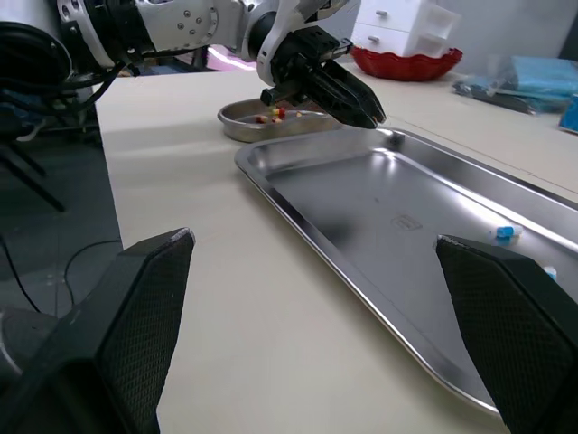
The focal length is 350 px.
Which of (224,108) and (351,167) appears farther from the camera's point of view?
(224,108)

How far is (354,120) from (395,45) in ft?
1.701

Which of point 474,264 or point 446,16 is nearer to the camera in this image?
point 474,264

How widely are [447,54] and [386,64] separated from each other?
0.128m

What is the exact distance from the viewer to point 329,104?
312 mm

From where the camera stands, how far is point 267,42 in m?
0.296

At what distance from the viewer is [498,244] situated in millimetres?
264

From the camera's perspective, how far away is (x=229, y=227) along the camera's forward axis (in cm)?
27.5

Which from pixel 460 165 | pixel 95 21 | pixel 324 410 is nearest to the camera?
pixel 324 410

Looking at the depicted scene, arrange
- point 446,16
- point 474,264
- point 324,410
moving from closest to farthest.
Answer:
point 474,264 < point 324,410 < point 446,16

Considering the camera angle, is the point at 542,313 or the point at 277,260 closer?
the point at 542,313

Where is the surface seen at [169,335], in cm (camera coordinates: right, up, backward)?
(-2.8, -2.7, -8.1)

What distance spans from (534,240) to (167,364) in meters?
0.288

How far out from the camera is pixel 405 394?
16.2 centimetres

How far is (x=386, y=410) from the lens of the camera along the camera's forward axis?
0.155 m

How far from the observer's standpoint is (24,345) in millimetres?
295

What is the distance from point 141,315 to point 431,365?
0.133m

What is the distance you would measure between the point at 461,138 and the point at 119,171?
1.396ft

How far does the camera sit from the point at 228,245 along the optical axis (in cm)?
25.6

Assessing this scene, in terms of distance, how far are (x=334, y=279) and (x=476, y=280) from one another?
14.9 centimetres

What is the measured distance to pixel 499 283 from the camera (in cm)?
7.3

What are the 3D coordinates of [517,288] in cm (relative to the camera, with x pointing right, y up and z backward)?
(4.4, -1.4, -6.8)

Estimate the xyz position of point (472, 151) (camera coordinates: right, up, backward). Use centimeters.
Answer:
(22.5, 8.3, -42.9)
